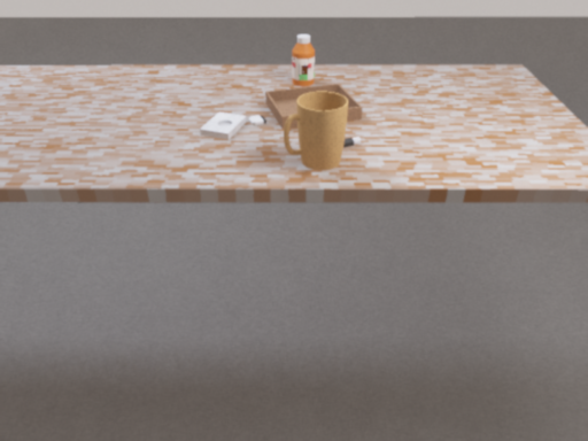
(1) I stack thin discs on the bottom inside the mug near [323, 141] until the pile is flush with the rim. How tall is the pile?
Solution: 11.4 cm
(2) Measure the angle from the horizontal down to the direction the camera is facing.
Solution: 35 deg
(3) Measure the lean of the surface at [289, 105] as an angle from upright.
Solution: 89 deg
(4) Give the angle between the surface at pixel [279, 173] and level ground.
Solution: 0 deg
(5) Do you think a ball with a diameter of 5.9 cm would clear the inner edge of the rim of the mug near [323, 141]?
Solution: yes
